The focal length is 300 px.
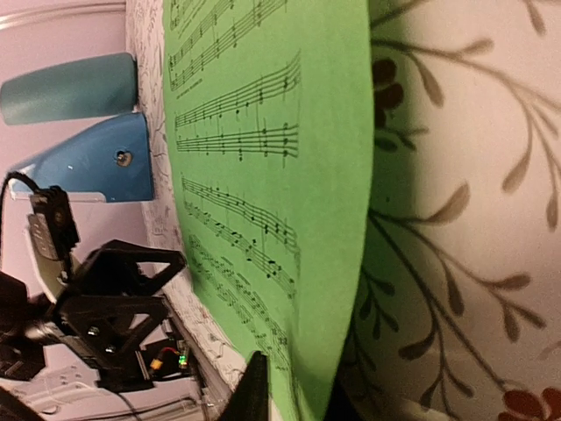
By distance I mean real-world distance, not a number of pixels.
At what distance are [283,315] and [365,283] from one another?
43 millimetres

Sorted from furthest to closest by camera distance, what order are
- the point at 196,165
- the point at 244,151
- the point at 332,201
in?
the point at 196,165 > the point at 244,151 > the point at 332,201

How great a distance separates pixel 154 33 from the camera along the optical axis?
0.233 meters

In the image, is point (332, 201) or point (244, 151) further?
point (244, 151)

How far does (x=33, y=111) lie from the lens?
30.3 cm

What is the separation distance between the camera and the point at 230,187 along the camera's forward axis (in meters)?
0.127

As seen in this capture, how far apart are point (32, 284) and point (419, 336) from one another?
729mm

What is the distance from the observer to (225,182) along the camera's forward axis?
131 mm

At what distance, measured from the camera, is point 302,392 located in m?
0.067

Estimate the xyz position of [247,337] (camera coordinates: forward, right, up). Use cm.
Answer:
(15.0, -1.9, -6.9)

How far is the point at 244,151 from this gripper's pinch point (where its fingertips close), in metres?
0.076

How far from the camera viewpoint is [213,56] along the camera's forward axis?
0.119 m

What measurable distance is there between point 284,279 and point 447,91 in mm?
73

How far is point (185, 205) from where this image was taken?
0.213m

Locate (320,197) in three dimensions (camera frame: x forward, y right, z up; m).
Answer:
(0.066, 0.008, 0.002)

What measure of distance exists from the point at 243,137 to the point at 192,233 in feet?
0.408

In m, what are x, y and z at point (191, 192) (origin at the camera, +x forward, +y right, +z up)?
(0.188, -0.059, 0.010)

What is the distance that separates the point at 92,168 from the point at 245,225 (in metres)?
0.293

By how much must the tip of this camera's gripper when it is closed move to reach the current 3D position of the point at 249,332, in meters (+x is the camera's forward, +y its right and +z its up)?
(0.052, -0.019, -0.012)

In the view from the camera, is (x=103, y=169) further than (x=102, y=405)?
No

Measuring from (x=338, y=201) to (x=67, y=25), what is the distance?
0.841 m

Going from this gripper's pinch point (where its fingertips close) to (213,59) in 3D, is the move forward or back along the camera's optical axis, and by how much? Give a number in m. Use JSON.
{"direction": "forward", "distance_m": 0.026}

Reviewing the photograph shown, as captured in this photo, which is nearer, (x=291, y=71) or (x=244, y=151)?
(x=291, y=71)

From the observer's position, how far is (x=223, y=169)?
0.129m

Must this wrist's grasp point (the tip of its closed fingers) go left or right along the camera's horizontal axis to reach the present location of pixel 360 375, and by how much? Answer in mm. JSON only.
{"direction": "right", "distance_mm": 22}

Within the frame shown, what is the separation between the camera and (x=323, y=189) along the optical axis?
6.4 centimetres

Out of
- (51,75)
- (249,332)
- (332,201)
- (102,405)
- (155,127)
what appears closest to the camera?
(332,201)
